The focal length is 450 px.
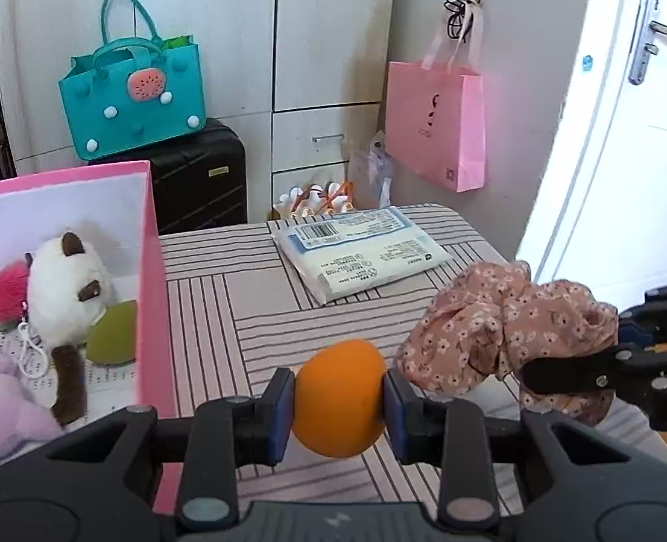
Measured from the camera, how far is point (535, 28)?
718mm

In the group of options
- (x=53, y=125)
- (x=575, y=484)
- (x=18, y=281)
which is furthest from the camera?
(x=53, y=125)

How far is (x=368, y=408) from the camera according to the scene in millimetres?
142

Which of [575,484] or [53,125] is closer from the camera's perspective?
[575,484]

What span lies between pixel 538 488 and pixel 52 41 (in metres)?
1.130

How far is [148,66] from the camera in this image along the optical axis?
78.1cm

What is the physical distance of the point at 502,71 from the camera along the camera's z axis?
82.8 centimetres

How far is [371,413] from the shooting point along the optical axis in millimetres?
143

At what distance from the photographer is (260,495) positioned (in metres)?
0.237

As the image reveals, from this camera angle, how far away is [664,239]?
1080mm

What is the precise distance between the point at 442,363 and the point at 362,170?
3.911ft

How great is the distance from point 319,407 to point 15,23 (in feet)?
3.566

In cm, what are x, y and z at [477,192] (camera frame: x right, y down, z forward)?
(33.1, -18.1, 99.3)

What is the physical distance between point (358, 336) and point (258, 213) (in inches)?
41.49

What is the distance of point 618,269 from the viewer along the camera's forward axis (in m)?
1.078

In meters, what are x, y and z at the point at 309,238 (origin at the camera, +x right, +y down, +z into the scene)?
(-0.022, -0.030, 0.408)

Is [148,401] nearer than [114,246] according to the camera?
Yes

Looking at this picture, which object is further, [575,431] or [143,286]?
[143,286]

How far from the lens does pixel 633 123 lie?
0.771 meters

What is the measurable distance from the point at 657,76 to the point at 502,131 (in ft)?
1.278

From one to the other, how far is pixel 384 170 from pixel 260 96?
1.356ft

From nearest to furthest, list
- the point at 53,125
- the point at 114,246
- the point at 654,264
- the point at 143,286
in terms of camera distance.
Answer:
the point at 143,286 < the point at 114,246 < the point at 53,125 < the point at 654,264

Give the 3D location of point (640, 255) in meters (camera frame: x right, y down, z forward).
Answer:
(0.887, -0.045, 1.082)
